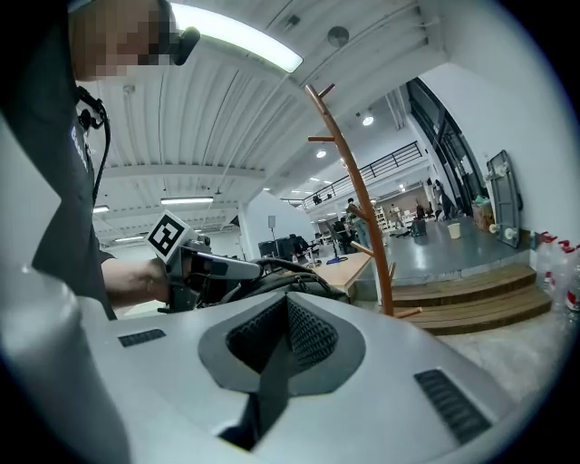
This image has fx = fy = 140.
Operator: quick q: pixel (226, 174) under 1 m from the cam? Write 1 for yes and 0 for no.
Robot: 0
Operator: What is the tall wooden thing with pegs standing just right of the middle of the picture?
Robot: a coat rack
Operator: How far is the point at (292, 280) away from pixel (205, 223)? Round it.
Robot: 4.9 m
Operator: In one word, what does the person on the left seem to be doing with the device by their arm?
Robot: holding
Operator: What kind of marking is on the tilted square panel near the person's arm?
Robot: a black-and-white square tag pattern
